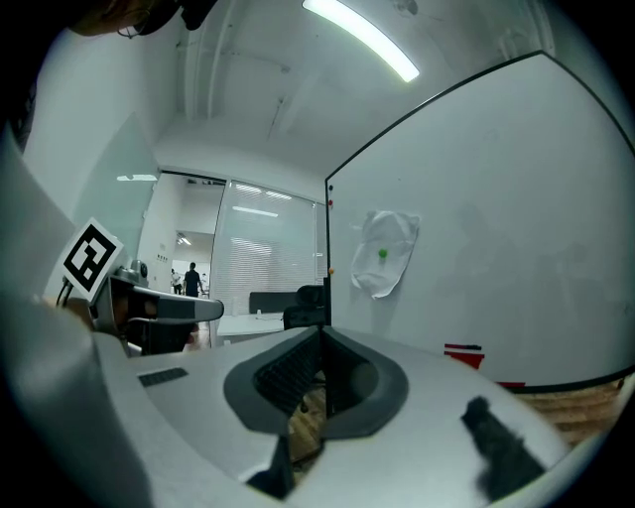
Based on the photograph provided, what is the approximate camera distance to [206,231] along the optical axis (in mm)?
2807

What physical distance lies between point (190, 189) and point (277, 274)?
3.163 m

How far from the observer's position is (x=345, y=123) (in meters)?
2.073

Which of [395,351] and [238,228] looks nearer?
[395,351]

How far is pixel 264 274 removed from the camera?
1.730 metres

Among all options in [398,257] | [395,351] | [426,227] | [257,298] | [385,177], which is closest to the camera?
[395,351]

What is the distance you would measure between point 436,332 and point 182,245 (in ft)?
13.044

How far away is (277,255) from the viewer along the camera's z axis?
6.142 ft

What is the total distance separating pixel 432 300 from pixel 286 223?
6.326ft

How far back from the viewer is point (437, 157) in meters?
0.335

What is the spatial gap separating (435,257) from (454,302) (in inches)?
4.97

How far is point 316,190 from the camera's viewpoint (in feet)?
7.972

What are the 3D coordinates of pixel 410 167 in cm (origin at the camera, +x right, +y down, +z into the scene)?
(30.1, -28.8, 41.4)

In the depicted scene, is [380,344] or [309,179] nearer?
[380,344]

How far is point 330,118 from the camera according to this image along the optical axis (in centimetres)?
197.8

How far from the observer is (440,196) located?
337mm

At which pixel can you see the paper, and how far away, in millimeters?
(386, 251), 476 millimeters

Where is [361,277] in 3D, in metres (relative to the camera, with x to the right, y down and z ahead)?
(0.159, 0.089, 0.551)
